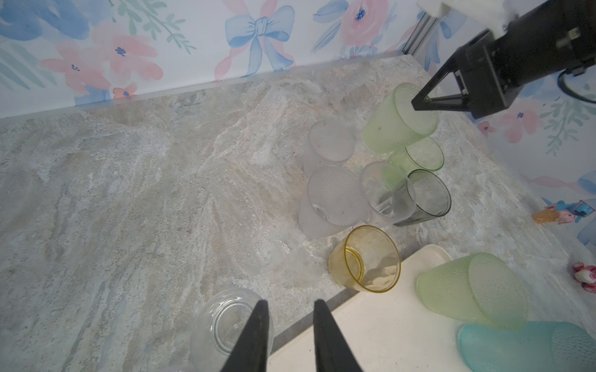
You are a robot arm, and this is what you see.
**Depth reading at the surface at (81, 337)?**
roughly 22.6 centimeters

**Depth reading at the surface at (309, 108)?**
roughly 44.6 centimeters

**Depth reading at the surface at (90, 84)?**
roughly 34.2 centimeters

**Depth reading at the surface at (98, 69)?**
roughly 33.2 centimeters

